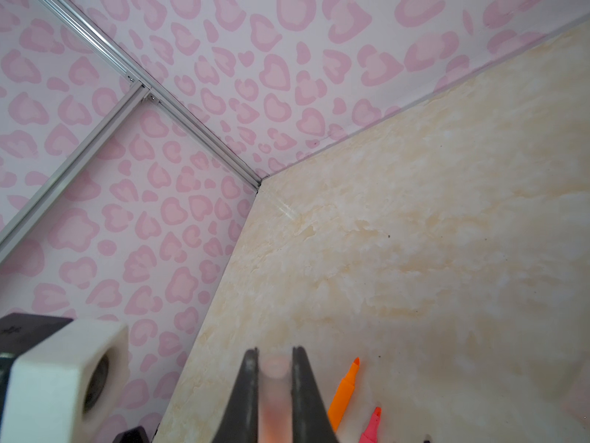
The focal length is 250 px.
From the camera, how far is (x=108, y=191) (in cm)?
54.1

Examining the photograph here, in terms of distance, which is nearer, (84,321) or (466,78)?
(84,321)

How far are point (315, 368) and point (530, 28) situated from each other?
0.526m

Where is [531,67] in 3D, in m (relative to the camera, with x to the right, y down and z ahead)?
(0.300, -0.185, 0.348)

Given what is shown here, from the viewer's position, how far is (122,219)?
0.555 m

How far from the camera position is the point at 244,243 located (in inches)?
24.90

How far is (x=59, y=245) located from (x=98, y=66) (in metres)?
0.406

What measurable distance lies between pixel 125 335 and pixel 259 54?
1.792 feet

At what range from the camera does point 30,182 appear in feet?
1.467

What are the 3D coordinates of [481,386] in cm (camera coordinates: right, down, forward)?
(15.1, 12.6, 21.8)

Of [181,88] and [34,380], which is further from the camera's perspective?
[181,88]

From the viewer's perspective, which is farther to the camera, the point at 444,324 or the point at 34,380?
the point at 444,324

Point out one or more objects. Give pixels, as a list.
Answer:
- clear cap (274, 383)

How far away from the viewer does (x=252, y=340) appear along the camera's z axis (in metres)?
0.422

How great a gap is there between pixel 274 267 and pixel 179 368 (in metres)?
0.374

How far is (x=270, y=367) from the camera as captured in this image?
0.084 metres

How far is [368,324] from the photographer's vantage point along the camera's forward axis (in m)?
0.307

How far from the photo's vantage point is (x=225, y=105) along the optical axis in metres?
0.630
